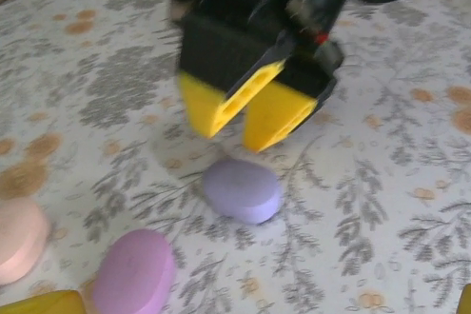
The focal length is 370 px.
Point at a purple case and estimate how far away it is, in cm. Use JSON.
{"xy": [137, 272], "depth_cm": 21.8}
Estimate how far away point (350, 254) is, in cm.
24.9
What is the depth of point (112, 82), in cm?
40.6
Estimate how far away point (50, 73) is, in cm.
42.5
